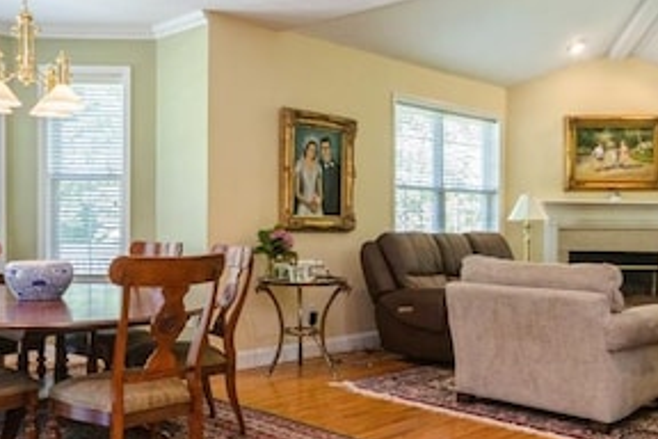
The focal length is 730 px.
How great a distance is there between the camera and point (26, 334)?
9.75 feet

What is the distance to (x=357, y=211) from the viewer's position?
20.7ft

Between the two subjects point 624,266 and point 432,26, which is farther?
point 624,266

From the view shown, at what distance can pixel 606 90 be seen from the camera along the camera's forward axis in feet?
25.3

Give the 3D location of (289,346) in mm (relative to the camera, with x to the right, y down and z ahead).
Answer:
(-312, 983, 5667)

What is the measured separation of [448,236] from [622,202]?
224 centimetres

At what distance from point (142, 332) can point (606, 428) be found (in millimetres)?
2461

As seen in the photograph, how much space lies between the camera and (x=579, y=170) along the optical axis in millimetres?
7743

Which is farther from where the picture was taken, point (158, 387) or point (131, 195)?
point (131, 195)

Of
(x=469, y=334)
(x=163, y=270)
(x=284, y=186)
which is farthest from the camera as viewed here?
(x=284, y=186)

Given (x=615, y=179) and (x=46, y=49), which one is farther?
(x=615, y=179)

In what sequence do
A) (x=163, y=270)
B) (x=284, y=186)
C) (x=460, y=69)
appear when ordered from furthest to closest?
(x=460, y=69) → (x=284, y=186) → (x=163, y=270)

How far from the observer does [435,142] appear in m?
7.18

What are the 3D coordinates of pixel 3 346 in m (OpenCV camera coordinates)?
(-1.77, 0.69, 3.94)

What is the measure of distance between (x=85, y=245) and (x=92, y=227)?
152mm

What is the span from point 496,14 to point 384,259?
7.45 feet

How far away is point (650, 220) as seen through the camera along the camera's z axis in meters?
7.59

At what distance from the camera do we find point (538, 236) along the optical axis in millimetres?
7933

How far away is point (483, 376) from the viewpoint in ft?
13.7

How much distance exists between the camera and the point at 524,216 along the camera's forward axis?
695 cm

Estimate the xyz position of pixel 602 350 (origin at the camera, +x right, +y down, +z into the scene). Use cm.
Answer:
(135, 65, 367)

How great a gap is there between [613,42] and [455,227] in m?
2.38

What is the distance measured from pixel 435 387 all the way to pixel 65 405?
2599mm
